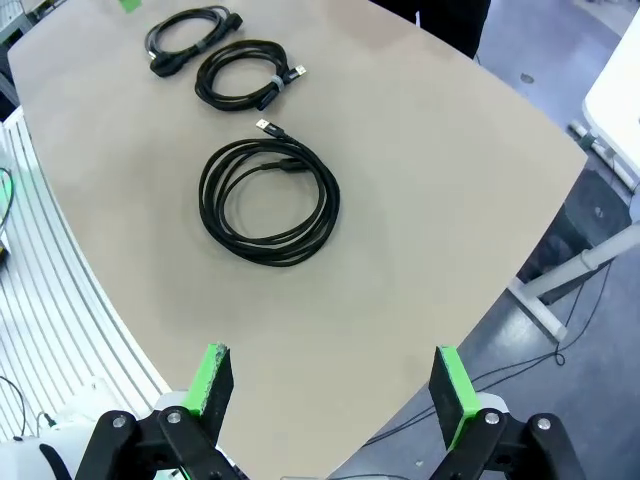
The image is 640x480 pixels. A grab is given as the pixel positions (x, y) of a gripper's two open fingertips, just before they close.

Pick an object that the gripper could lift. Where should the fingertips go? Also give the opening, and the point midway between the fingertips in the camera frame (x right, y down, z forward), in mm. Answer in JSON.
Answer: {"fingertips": [[268, 70], [295, 63]], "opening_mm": 40, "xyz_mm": [-56, -257, 469]}

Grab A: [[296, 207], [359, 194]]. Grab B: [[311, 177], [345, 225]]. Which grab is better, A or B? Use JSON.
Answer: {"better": "A", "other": "finger_hits_object"}

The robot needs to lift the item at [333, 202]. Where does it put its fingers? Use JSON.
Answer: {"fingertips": [[231, 171], [255, 191]]}

